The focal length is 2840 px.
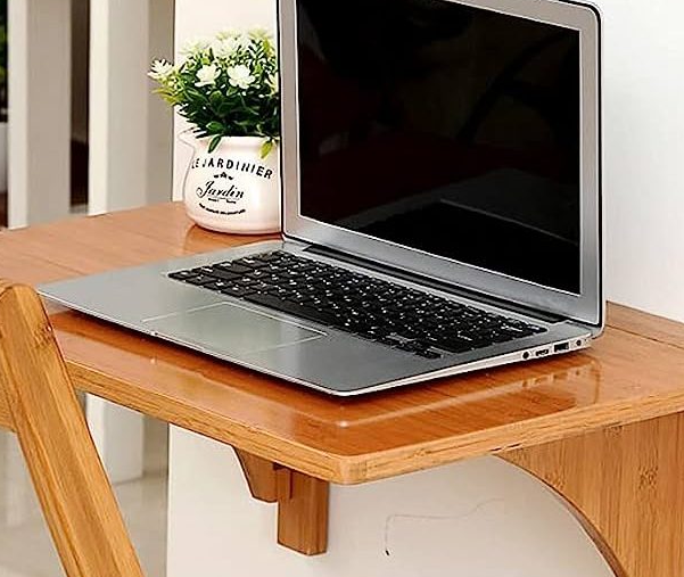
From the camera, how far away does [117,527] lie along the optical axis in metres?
1.48

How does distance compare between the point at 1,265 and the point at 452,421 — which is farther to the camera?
the point at 1,265

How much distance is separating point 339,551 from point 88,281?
0.50m

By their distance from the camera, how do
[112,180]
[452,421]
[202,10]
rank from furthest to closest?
[112,180]
[202,10]
[452,421]

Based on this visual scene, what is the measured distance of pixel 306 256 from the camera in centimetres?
202

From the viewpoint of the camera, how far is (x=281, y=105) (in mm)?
2050

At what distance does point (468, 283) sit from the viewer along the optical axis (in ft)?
6.24

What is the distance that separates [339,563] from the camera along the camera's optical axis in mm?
2348

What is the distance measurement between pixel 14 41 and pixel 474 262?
7.00 feet

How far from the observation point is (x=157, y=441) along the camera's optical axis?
4.12m

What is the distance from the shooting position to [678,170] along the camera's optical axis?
1.90 m

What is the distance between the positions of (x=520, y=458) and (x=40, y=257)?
47 cm

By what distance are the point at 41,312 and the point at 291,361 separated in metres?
0.30

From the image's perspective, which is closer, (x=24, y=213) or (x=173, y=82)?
(x=173, y=82)

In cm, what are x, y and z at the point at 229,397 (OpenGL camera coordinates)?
(-7, -6, -165)

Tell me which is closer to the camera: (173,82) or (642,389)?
(642,389)

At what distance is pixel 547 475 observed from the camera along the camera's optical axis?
1.79m

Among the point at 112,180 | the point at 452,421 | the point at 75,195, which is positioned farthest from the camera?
the point at 75,195

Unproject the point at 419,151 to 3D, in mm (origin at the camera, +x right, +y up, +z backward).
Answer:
(53, 93, -1931)

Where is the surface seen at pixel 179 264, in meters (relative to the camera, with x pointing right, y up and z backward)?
(-0.11, 0.02, -2.00)

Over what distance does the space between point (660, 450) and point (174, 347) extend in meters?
0.34

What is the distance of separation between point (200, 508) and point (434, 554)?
1.06ft

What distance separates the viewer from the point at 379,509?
2290 millimetres
